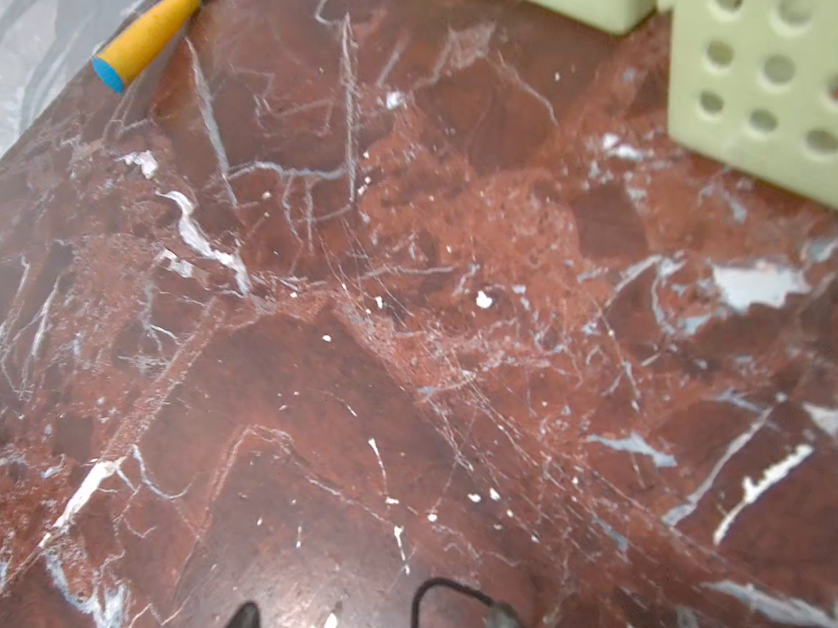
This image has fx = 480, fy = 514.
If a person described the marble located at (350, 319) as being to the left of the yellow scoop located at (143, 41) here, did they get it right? no
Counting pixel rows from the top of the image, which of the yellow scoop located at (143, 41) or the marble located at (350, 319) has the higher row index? the marble
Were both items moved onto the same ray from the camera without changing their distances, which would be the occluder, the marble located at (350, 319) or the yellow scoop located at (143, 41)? the marble
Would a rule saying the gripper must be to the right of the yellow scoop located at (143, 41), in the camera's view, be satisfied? yes
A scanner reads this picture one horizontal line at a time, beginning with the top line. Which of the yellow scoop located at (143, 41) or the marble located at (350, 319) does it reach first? the yellow scoop
